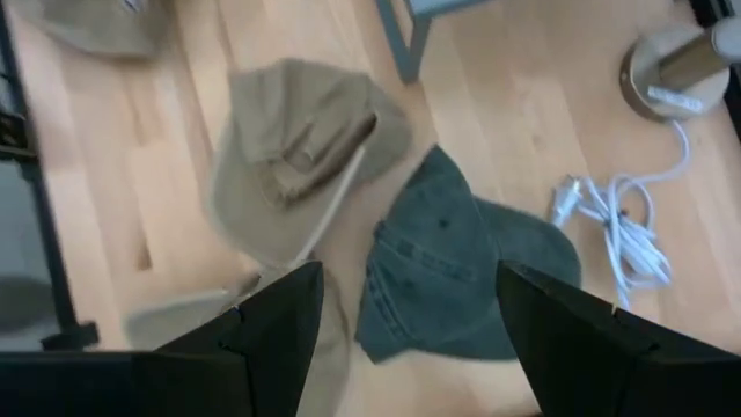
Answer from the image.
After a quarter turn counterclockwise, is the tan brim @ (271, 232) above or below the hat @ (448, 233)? below
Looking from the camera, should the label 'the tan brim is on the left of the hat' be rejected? no
